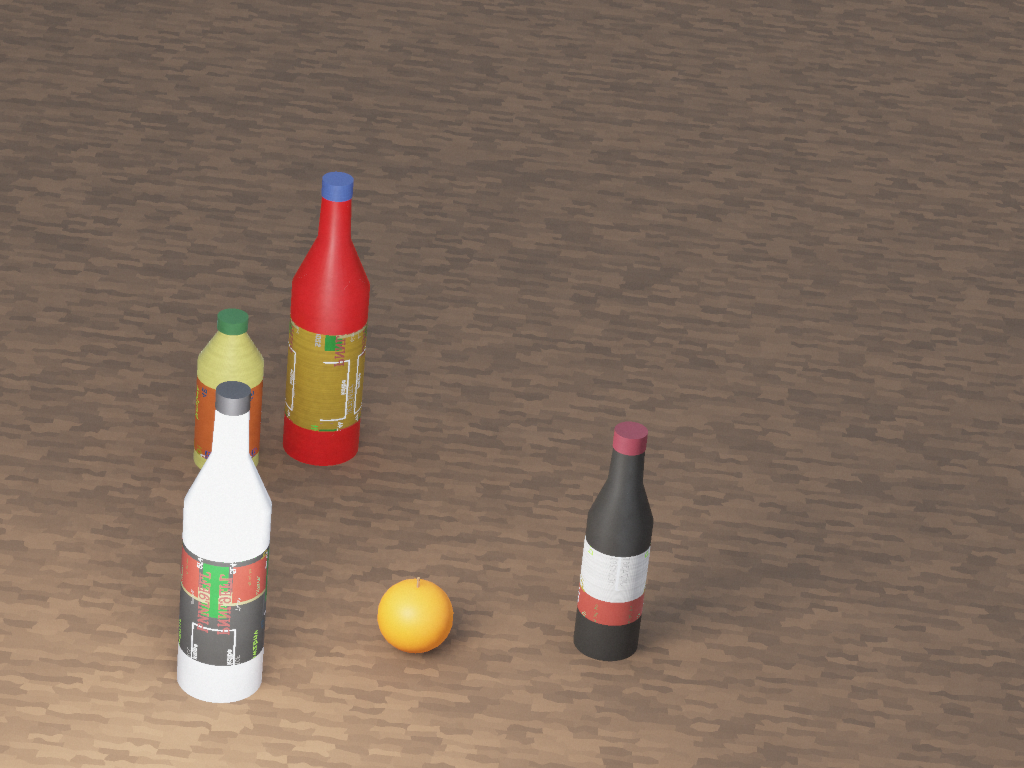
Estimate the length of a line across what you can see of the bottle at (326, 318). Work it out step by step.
Real span ≈ 7.5 cm
Endpoints: (290, 316), (367, 321)
Apparent span = sqrt((367 - 290)^2 + (321 - 316)^2) = 77 px
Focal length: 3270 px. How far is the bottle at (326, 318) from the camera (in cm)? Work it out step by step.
Distance = focal length * real span / apparent span = 3270 * 7.5 / 77 = 318.5 cm
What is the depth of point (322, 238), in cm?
315.3
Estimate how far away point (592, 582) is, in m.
2.97
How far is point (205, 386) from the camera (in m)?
3.18
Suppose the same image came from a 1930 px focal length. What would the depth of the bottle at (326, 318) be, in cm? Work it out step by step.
Distance = focal length * real span / apparent span = 1930 * 7.5 / 77 = 188.0 cm
